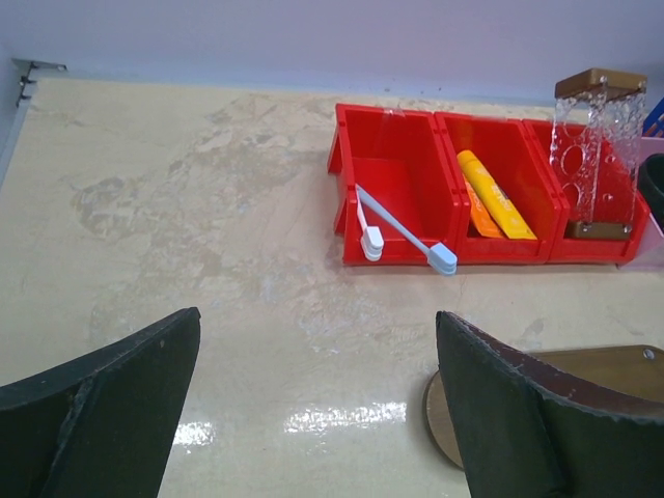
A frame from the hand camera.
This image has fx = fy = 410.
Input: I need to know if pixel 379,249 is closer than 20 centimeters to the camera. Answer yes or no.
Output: no
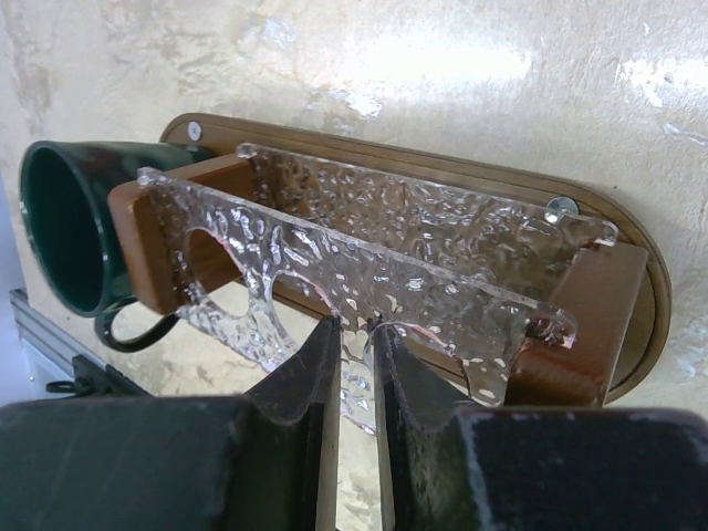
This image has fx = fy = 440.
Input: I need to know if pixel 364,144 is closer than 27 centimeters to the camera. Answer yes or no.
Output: yes
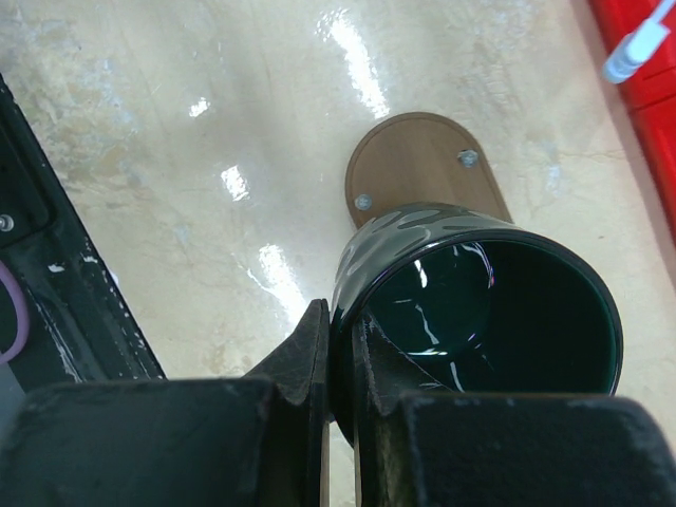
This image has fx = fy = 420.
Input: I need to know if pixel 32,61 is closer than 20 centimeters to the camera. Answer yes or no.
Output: no
